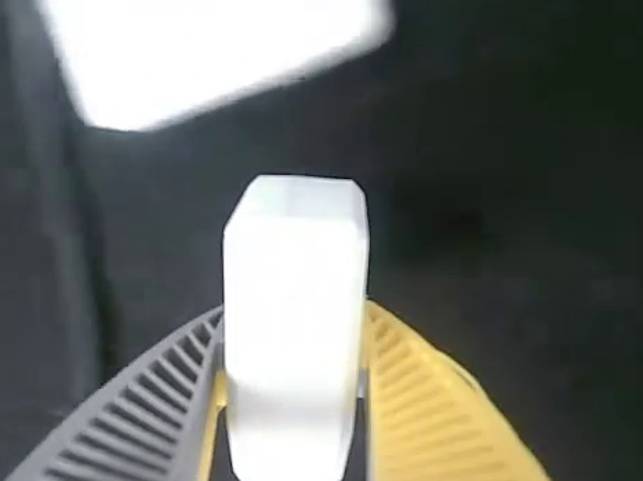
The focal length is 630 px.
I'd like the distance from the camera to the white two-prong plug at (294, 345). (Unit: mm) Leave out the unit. 103
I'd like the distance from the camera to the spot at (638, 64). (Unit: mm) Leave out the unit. 120
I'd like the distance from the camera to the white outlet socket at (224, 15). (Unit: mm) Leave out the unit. 104
